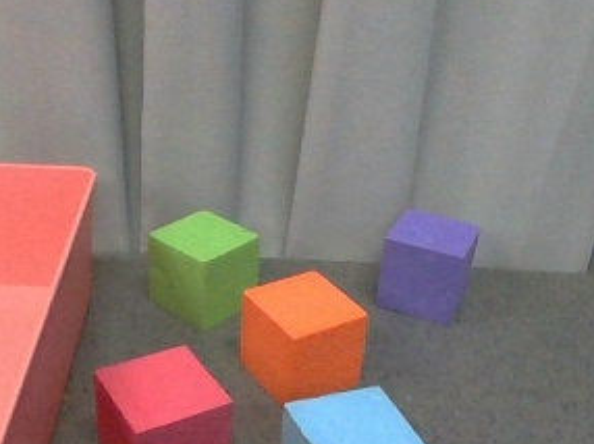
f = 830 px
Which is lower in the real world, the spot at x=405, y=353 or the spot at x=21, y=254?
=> The spot at x=405, y=353 is lower.
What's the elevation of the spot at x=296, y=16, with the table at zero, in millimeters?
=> Its height is 202 millimeters.
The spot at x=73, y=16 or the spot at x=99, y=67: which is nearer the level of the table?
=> The spot at x=99, y=67 is lower.
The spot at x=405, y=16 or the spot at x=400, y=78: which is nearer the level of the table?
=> The spot at x=400, y=78 is lower.
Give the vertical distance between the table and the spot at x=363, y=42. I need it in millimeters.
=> Its height is 192 millimeters.
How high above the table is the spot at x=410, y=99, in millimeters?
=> Its height is 149 millimeters.
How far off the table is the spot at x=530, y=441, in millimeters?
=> It's 0 millimeters up.
